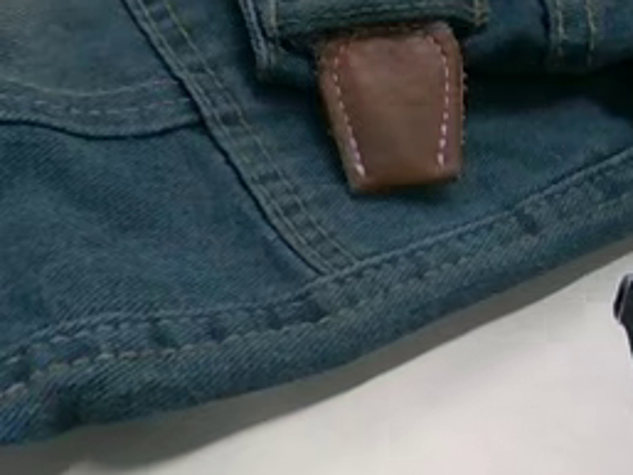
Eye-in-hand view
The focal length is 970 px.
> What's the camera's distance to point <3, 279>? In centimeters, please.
It's roughly 18.7 cm from the lens.
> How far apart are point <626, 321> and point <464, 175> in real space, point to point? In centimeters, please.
My estimate is 12.2 cm.
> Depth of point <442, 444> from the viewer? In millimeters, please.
Point <442, 444> sits about 199 mm away.
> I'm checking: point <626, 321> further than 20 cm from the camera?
No
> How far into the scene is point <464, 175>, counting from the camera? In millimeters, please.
Roughly 225 mm.
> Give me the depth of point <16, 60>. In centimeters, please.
Maybe 22.0 cm.
